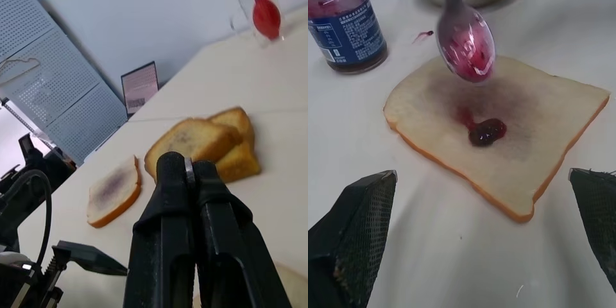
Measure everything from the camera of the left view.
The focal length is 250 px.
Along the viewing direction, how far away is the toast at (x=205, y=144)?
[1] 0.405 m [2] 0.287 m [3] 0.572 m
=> 2
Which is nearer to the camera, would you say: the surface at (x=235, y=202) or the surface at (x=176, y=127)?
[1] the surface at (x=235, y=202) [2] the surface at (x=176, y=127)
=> 1
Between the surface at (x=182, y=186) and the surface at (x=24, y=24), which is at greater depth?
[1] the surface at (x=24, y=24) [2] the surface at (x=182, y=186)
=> 1
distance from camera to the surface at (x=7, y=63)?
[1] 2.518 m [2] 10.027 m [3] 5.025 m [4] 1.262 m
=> 4
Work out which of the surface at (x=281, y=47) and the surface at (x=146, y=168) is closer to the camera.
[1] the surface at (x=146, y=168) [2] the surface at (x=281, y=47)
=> 1
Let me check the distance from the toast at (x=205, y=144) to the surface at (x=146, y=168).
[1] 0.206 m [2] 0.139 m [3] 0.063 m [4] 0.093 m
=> 4
